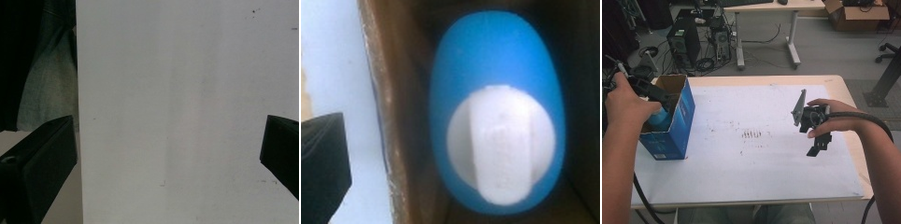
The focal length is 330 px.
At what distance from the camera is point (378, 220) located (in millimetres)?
321

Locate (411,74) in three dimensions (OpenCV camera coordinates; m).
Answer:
(-0.021, -0.020, 0.177)

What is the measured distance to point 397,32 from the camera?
16.2 centimetres

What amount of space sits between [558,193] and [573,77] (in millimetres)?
72

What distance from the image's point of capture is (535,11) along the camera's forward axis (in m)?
0.260

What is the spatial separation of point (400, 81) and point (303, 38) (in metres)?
0.200

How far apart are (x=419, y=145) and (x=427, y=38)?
98 mm

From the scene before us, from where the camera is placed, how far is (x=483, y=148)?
9.1cm

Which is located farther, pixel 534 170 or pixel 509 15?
pixel 509 15

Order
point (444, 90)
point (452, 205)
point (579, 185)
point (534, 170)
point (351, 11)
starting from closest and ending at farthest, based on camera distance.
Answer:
point (534, 170), point (444, 90), point (579, 185), point (452, 205), point (351, 11)

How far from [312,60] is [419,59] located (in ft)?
0.519

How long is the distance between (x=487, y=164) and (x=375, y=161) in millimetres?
239

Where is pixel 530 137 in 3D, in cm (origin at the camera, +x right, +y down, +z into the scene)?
(2.2, 0.7, 9.0)

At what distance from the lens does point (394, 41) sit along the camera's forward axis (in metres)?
0.154

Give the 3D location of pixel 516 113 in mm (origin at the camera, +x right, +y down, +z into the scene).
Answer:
(19, 0, 92)

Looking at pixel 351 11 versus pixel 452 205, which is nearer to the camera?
pixel 452 205

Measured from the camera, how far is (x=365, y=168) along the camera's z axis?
12.42 inches

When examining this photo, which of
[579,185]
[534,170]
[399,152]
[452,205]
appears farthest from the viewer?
[452,205]

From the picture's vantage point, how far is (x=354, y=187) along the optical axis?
0.320 meters

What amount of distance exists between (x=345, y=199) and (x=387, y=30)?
0.745ft

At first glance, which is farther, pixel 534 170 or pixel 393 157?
pixel 393 157

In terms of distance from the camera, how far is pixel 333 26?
0.302 meters

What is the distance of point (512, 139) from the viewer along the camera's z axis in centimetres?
8.9
